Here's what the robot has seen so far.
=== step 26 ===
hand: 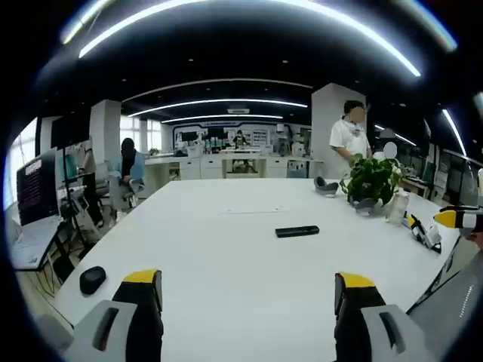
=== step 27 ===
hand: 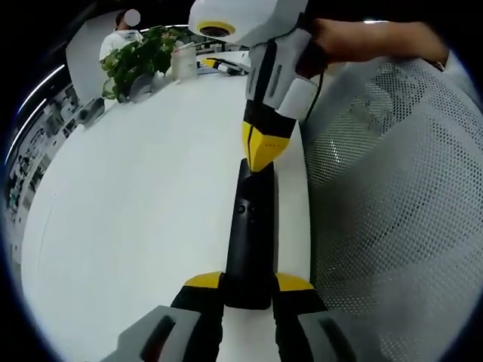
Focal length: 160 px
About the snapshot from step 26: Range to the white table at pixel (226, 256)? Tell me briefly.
Roughly 38.0 cm from the viewpoint.
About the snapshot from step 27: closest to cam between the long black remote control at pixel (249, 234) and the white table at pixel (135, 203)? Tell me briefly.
The long black remote control, it seems.
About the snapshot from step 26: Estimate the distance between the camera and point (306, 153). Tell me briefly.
Maybe 289.3 cm.
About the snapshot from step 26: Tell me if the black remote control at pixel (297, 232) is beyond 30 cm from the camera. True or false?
True
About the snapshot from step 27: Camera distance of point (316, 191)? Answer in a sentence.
The camera is 17.6 cm from point (316, 191).
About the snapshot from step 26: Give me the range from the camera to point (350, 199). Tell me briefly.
68.4 cm.
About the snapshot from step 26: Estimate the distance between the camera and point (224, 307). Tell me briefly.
Somewhere near 23.6 cm.
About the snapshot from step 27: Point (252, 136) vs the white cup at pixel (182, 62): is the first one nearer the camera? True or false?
True
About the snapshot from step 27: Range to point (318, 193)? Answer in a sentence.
Point (318, 193) sits about 17.2 cm away.
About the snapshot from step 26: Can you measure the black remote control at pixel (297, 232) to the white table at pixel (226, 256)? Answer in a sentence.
They're about 23.2 cm apart.
